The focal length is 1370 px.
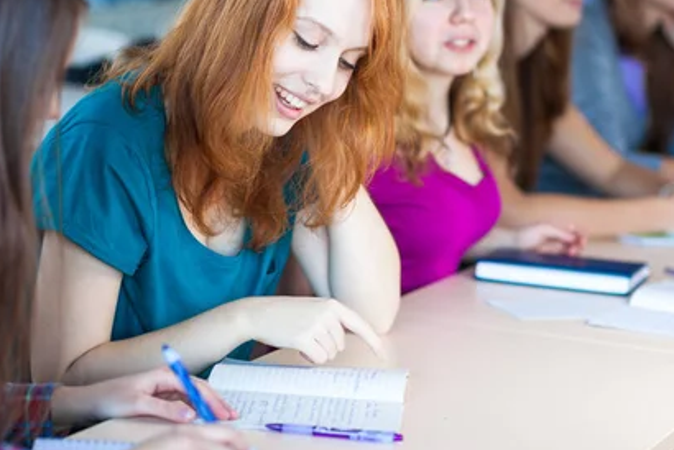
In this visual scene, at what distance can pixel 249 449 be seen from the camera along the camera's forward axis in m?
1.39

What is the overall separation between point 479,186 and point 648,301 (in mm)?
403

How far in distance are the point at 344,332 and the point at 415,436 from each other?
13.1 inches

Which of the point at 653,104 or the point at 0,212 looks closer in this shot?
the point at 0,212

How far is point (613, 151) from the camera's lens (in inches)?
126

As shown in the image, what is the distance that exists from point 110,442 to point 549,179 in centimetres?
199

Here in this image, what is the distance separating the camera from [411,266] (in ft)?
7.88

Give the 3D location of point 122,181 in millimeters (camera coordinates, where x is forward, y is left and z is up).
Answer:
(1734, 272, 55)

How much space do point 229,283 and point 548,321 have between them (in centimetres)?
51

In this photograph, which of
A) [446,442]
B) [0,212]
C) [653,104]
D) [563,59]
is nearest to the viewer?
[0,212]

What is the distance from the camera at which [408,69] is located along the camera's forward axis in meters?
2.36

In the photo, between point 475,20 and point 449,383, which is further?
point 475,20

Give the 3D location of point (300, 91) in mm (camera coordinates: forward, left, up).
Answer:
(1740, 47, 170)

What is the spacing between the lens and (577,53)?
11.1 feet

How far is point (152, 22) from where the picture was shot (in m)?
4.72

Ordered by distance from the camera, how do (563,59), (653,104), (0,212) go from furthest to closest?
(653,104)
(563,59)
(0,212)

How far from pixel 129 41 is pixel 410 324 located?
2430mm

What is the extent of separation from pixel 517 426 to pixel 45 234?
2.07 feet

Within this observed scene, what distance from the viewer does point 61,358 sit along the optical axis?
170 centimetres

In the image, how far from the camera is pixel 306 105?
1.77m

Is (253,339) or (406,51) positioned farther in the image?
(406,51)

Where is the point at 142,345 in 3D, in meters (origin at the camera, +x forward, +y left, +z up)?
(1.71, 0.24, -0.15)

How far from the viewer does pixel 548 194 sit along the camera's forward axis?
2.86m
